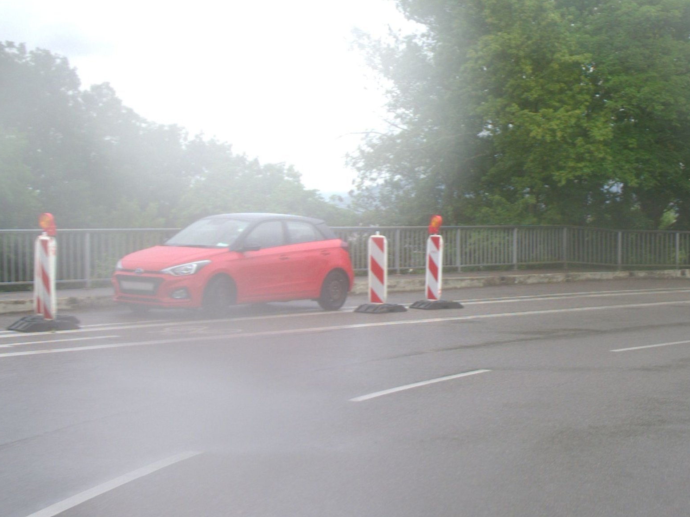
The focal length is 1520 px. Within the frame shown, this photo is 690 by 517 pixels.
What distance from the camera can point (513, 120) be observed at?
35.1 m

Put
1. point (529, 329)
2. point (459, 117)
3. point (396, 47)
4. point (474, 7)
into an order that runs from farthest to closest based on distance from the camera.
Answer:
point (396, 47) > point (474, 7) > point (459, 117) > point (529, 329)

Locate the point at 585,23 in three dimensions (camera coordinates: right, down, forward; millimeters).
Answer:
(6176, -6003, 39022)

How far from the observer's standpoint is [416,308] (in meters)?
23.9

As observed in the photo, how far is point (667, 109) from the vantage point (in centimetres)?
3435

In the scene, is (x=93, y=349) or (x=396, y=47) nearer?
(x=93, y=349)

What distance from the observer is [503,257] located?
36.0 m

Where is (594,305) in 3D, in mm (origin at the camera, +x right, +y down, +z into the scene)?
(4183, 784, 25545)

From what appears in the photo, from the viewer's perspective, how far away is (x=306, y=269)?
22.7 m

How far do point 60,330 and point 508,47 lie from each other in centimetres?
1769

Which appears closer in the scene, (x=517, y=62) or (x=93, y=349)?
(x=93, y=349)

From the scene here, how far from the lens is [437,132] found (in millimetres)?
40719

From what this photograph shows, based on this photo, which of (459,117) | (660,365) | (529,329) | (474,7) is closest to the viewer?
(660,365)

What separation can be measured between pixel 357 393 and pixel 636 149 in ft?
75.4

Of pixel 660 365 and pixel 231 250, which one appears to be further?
pixel 231 250

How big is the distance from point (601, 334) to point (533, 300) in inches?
246

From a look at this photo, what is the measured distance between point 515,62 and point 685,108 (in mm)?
6171

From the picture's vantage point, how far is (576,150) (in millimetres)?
35255

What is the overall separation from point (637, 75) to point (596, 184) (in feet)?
9.71

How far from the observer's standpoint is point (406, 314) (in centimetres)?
2293

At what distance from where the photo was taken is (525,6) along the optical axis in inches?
1375

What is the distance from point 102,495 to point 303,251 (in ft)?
47.5

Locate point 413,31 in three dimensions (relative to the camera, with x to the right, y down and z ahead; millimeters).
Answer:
(2208, -7307, 49409)
